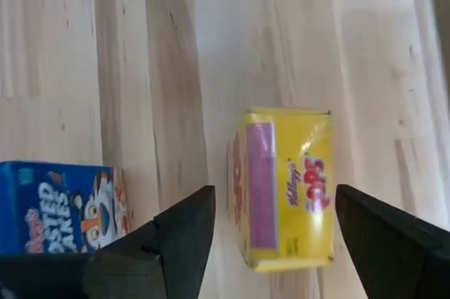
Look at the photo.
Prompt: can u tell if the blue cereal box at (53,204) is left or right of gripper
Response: Left.

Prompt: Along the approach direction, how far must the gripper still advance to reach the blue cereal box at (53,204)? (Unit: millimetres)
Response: 19 millimetres.

